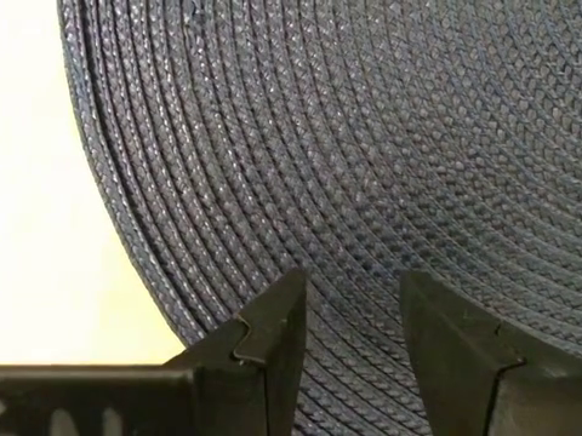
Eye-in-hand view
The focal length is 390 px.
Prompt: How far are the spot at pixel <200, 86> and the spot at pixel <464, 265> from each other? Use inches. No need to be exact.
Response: Straight line: 4 inches.

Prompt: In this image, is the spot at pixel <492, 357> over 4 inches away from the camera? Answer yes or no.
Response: No.

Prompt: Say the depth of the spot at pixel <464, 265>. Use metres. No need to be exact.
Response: It's about 0.11 metres away.

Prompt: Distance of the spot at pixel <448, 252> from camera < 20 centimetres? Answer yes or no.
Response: Yes.

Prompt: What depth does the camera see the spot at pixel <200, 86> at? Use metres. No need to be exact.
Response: I'd say 0.12 metres.

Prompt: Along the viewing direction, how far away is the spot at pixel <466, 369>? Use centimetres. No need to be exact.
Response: That's 6 centimetres.

